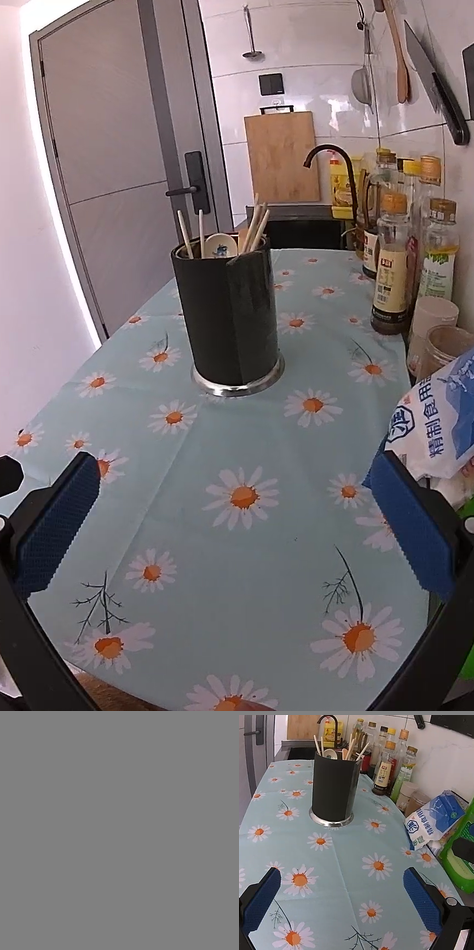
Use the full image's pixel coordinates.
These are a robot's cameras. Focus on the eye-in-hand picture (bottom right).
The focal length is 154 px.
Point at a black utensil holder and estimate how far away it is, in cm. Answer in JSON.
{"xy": [335, 790], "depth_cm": 32.1}
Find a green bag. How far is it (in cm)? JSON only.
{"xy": [473, 806], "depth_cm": 24.4}
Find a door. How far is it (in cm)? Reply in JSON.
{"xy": [257, 723], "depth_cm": 88.2}
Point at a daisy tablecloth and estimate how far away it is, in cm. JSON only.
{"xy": [342, 872], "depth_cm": 27.8}
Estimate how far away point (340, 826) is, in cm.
37.7
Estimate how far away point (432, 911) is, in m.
0.065
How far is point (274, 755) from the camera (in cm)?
111.9
